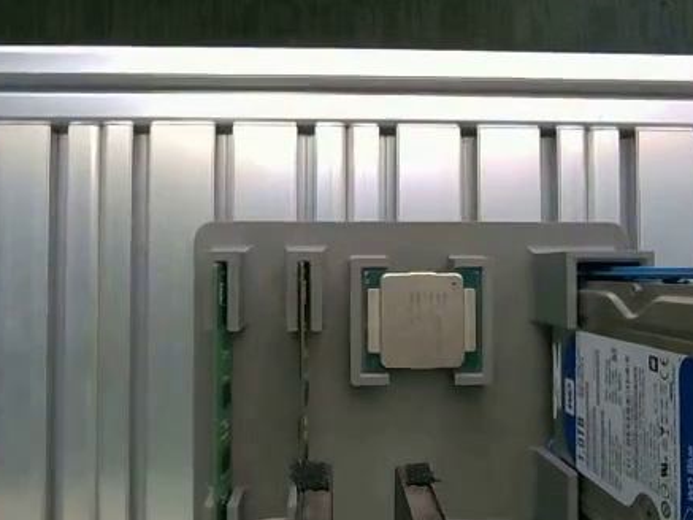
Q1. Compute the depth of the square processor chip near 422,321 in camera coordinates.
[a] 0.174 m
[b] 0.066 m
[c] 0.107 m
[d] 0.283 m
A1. [d]

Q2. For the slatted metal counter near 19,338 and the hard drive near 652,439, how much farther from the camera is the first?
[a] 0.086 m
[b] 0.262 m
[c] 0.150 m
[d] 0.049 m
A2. [a]

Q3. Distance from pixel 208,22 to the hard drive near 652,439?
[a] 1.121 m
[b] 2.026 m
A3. [a]

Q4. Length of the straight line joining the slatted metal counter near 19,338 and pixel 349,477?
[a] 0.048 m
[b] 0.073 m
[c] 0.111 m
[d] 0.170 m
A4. [d]

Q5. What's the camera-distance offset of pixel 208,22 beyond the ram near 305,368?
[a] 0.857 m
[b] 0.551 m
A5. [a]

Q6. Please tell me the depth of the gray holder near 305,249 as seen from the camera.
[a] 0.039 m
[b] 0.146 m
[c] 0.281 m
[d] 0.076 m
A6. [c]

